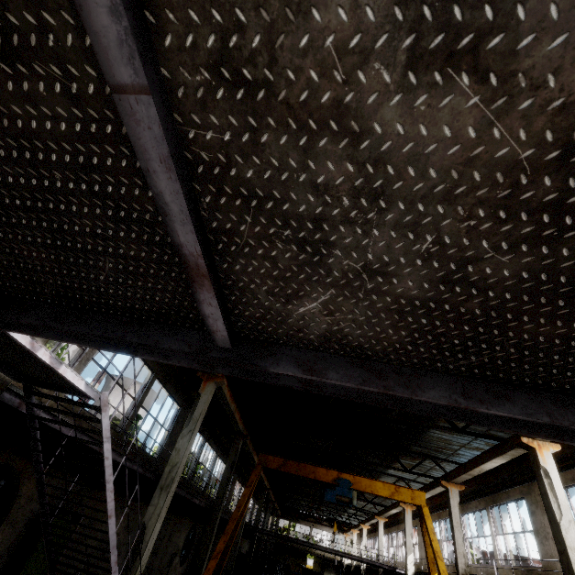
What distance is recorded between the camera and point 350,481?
1642 centimetres

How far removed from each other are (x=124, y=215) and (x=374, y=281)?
1198 millimetres

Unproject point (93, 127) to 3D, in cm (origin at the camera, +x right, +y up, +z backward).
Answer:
(-71, 59, -107)

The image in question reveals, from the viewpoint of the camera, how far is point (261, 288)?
1540mm

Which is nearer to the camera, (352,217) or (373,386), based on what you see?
(352,217)

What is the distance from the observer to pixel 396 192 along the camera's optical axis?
1.01 meters

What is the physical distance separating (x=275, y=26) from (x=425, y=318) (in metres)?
1.28

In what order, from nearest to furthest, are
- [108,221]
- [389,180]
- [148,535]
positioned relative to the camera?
1. [389,180]
2. [108,221]
3. [148,535]

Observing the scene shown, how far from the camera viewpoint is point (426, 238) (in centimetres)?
111

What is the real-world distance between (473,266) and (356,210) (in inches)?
20.7

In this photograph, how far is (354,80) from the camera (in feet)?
2.64

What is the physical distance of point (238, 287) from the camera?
1577mm

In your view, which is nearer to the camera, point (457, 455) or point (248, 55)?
point (248, 55)

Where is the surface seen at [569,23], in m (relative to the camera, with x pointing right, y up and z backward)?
(0.62, 0.58, -0.64)

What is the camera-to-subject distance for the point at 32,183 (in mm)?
1350

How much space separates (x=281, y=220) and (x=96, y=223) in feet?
3.12

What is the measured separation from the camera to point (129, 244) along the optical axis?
151 cm

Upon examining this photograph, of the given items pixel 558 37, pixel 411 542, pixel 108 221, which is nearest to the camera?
pixel 558 37

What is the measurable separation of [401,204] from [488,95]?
0.36 metres

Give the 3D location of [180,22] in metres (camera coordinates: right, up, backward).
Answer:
(-0.29, 0.72, -0.79)

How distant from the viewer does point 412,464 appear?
21.1 m

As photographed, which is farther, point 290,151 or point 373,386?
point 373,386

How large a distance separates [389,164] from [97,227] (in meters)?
1.39
